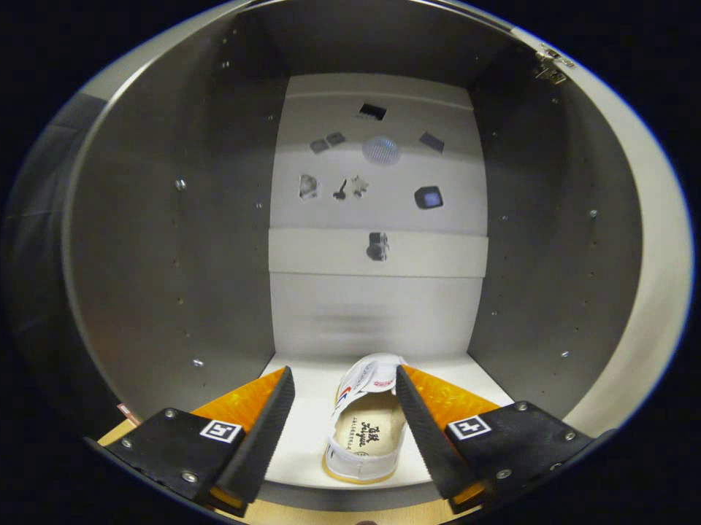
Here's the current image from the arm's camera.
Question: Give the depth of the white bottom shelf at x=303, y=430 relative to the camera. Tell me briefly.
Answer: The white bottom shelf at x=303, y=430 lies at roughly 19.0 centimetres from the camera.

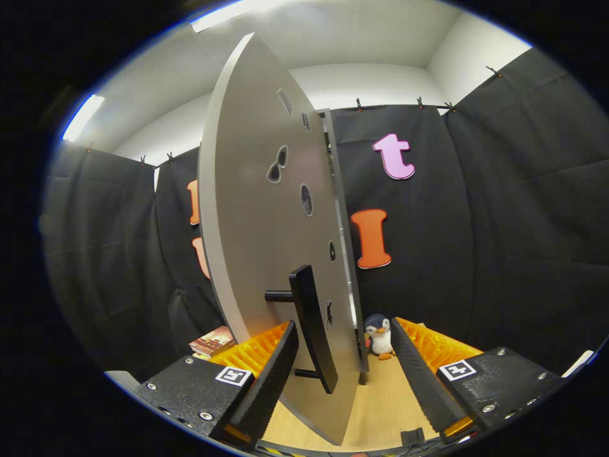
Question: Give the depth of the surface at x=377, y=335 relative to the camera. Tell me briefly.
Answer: The surface at x=377, y=335 lies at roughly 65.1 centimetres from the camera.

